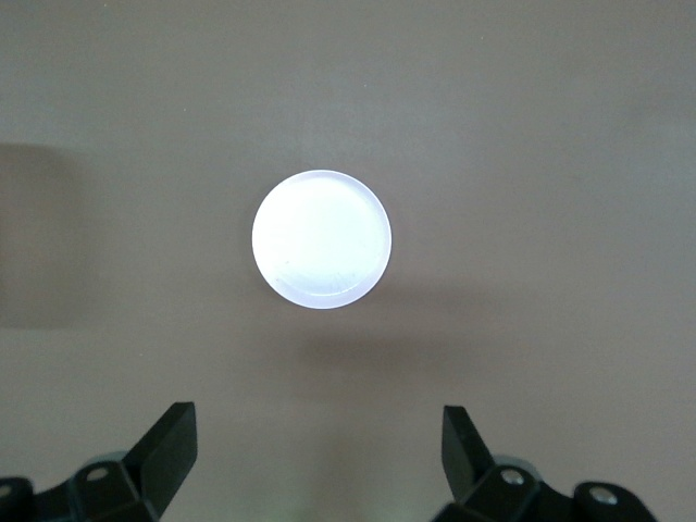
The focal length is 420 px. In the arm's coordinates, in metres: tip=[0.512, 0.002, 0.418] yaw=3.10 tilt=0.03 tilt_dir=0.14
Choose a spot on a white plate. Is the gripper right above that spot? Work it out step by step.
White plate: pixel (322, 239)
Where the gripper would land: (349, 269)
Error right in the image ≈ -0.036 m
Error up in the image ≈ 0.041 m
Image right, in the arm's axes = (cos(yaw), sin(yaw)) = (cos(3.10), sin(3.10)) = (-0.999, 0.042)
Image up, in the arm's axes = (-sin(yaw), cos(yaw)) = (-0.042, -0.999)
Move = error right × image right + error up × image up = -0.036 × (-0.999, 0.042) + 0.041 × (-0.042, -0.999) = (0.034, -0.042) m
Goal = tip + move = (0.512, 0.002) + (0.034, -0.042) = (0.546, -0.040) m
Length of the move = √(0.034² + (-0.042)²) = 0.054 m
Lined up (within 0.02 m)? 0.054 ≥ 0.02, so no
